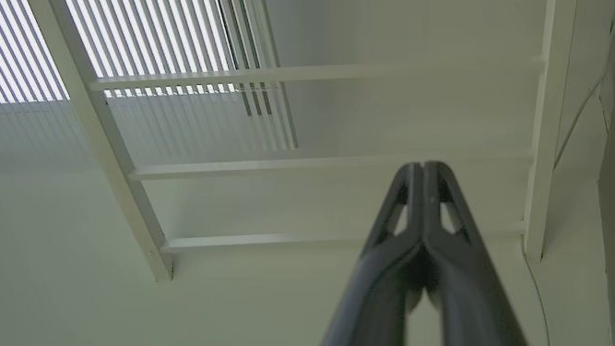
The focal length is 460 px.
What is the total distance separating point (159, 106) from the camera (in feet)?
3.65

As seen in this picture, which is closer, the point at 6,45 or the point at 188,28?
the point at 188,28

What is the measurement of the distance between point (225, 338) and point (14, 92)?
81.1 cm

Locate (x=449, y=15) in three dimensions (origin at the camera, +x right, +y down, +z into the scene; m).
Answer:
(0.297, -0.335, 0.900)

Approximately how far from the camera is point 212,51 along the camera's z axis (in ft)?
3.01

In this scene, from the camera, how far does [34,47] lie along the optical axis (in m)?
1.19

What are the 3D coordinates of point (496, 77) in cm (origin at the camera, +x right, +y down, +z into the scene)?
(42.1, -21.2, 94.3)

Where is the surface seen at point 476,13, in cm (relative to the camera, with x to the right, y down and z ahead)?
(35.3, -33.8, 88.7)

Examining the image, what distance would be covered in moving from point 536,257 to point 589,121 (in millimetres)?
339

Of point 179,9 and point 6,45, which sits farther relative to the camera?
point 6,45

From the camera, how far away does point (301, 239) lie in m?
1.06

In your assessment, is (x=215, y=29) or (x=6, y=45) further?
(x=6, y=45)

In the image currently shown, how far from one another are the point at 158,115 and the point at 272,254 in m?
0.41

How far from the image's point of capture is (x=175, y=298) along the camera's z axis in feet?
3.73

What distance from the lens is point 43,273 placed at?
122.4cm

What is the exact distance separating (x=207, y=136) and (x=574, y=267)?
0.90 meters

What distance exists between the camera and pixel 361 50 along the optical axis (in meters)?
0.98

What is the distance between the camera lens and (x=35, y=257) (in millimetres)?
1237

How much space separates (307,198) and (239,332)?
1.075 ft

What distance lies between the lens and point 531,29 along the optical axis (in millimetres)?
880

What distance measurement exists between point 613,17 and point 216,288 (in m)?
1.05
